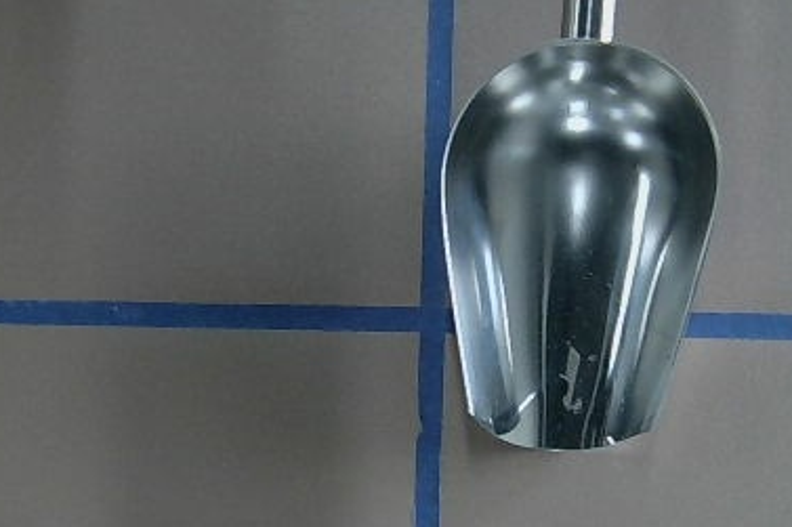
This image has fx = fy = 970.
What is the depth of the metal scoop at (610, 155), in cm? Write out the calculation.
Actual span ≈ 9.4 cm
Opposite edges: (446, 155), (717, 155)
Apparent span = 717 - 446 = 271 px
Depth = focal length * actual span / apparent span = 970 * 9.4 / 271 = 33.6 cm
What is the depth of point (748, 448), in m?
0.373
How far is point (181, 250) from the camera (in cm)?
38.8
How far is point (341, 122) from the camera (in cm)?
38.7
